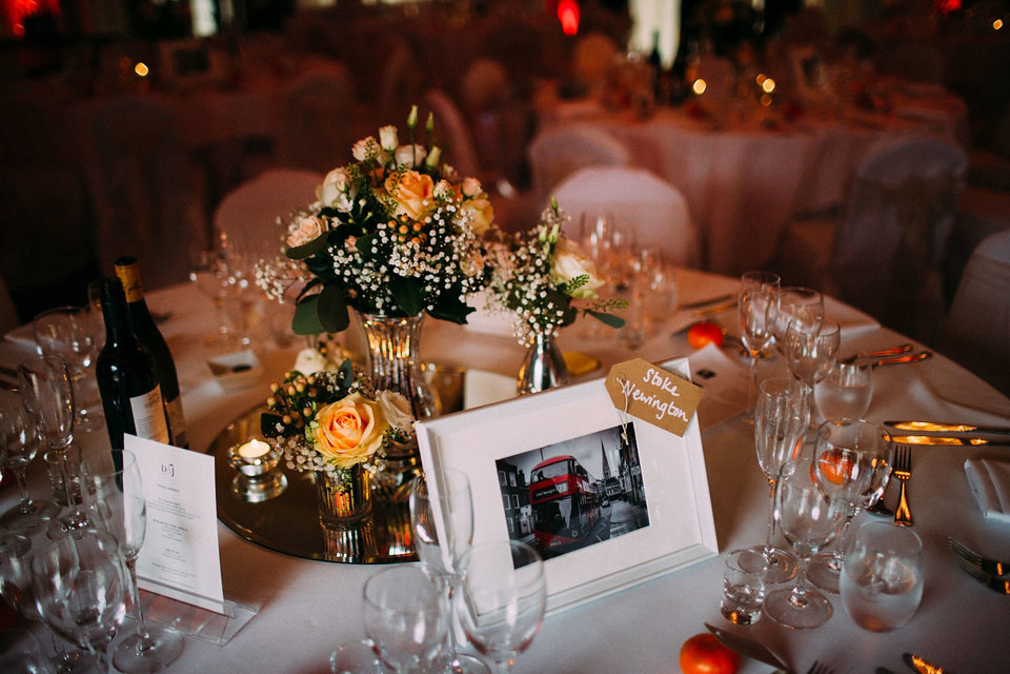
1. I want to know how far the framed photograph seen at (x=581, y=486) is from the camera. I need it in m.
The framed photograph seen at (x=581, y=486) sits about 1.15 metres away.
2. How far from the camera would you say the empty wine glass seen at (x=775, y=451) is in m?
The depth is 1.21 metres.
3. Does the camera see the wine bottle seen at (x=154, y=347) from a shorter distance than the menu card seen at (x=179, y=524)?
no
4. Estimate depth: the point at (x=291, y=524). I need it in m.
It's about 1.27 metres away.
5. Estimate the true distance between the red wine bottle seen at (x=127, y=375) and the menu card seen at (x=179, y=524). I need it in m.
Approximately 0.24 metres.
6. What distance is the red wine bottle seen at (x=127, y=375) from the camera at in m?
1.30 metres.
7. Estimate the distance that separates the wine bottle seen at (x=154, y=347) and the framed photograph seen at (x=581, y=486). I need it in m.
Close to 0.64 metres.
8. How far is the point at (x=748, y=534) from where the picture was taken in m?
I'd estimate 1.24 metres.
